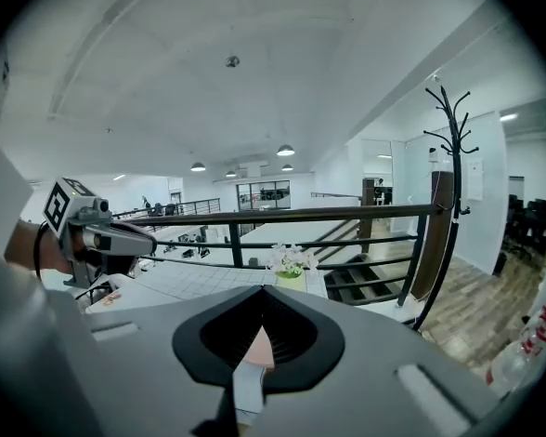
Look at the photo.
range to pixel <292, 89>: 8.3 feet
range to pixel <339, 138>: 8.2 feet
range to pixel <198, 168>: 14.2 feet
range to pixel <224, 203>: 25.7 feet
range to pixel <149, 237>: 0.5 feet
